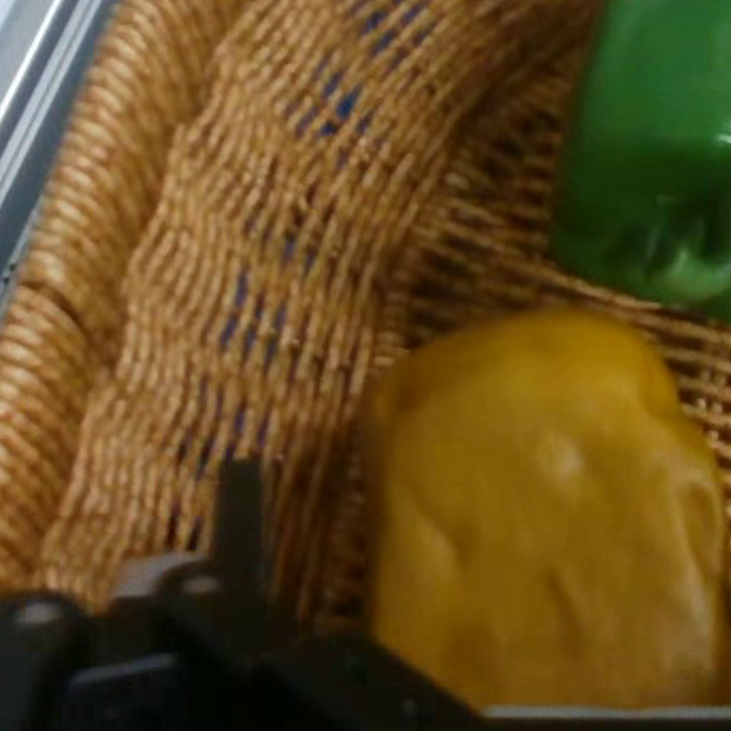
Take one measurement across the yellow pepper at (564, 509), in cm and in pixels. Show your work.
Physical span ≈ 5.0 cm
Edges: (370, 516), (723, 504)
Span in the image = √((723 - 370)² + (516 - 504)²) = 353 px
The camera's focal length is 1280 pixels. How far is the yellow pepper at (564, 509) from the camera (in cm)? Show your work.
Distance from the camera = focal length · physical span / span in the image = 1280 · 5.0 / 353 = 18.1 cm
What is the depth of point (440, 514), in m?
0.185
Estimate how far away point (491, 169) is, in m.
0.260
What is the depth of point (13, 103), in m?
0.359
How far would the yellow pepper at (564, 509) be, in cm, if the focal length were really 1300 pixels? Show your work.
Distance from the camera = focal length · physical span / span in the image = 1300 · 5.0 / 353 = 18.4 cm
